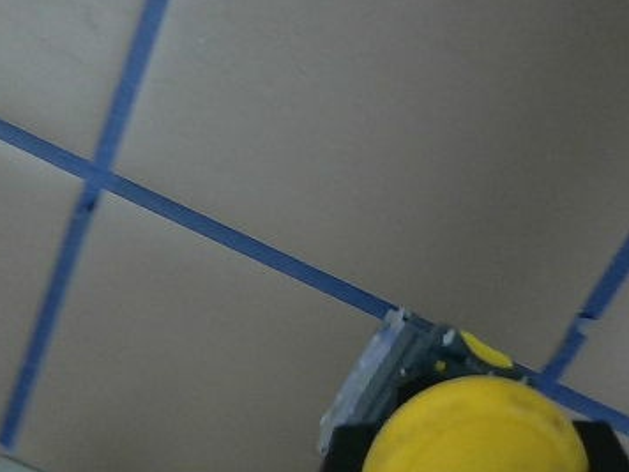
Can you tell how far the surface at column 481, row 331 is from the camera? 380 mm
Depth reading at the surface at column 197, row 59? 358 mm
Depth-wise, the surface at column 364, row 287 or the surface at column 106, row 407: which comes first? the surface at column 364, row 287
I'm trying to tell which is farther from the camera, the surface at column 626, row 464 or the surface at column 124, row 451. the surface at column 124, row 451
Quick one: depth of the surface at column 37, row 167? 397 mm
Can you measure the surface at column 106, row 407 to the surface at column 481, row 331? 198 mm
